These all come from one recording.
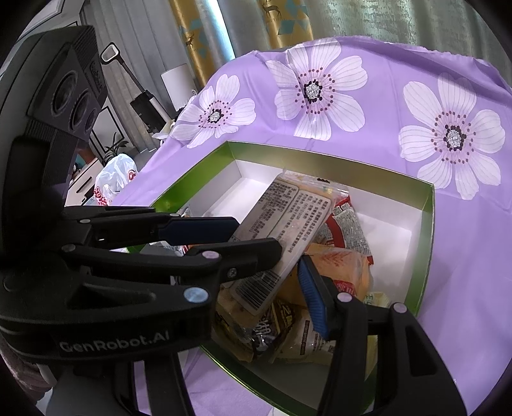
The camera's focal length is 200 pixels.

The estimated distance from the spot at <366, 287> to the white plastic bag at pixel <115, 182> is 86.2 cm.
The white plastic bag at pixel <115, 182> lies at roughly 64.8 cm from the camera.
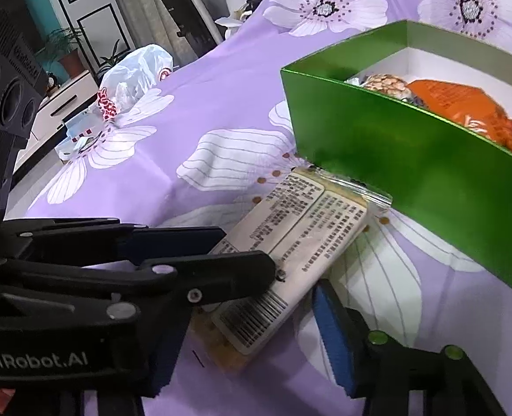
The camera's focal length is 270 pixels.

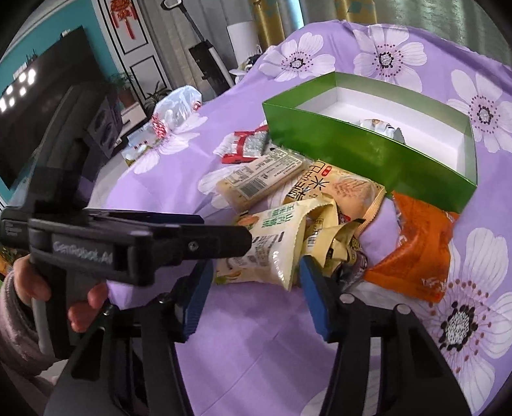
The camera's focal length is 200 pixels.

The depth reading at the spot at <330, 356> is 10.8 cm.
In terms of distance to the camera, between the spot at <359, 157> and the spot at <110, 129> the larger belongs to the spot at <359, 157>.
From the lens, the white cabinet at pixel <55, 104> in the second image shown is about 142.3 cm away.
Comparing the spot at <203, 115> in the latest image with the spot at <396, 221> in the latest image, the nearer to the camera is the spot at <396, 221> in the latest image.
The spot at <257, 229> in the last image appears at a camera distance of 16.2 cm.
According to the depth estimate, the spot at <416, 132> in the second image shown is 10.3 cm from the camera.
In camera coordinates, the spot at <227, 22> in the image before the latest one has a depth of 52.8 cm.
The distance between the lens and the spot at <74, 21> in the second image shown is 136.2 cm.
